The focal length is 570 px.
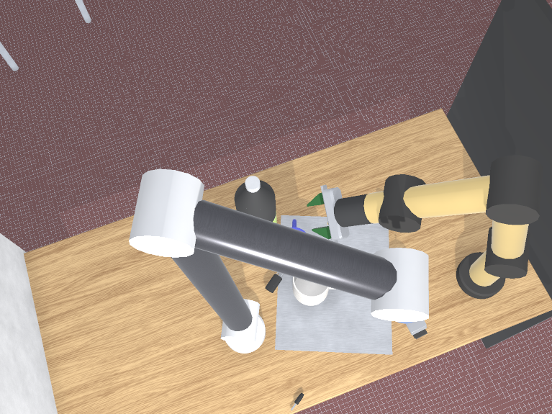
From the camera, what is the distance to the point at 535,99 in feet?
4.034

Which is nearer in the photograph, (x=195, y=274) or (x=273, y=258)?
(x=273, y=258)

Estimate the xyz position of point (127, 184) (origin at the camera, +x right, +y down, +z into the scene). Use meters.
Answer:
(-0.580, -0.087, 2.237)

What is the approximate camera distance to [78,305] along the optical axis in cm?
138.0

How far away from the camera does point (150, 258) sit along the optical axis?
4.666ft

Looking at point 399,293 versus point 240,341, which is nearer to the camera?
point 399,293

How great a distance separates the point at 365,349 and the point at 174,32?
5.742 ft

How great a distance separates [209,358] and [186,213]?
30.23 inches

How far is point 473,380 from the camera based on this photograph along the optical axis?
1925 millimetres

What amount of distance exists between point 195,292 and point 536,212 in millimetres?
798

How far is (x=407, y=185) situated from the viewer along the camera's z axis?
1.110 metres

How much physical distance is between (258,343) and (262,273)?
17.8cm

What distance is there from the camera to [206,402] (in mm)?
1287

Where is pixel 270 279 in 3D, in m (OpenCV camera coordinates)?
(-0.012, 0.175, 1.379)

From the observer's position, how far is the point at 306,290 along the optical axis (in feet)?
4.517

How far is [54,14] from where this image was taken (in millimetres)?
2573

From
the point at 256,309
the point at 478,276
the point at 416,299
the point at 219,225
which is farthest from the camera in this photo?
the point at 478,276
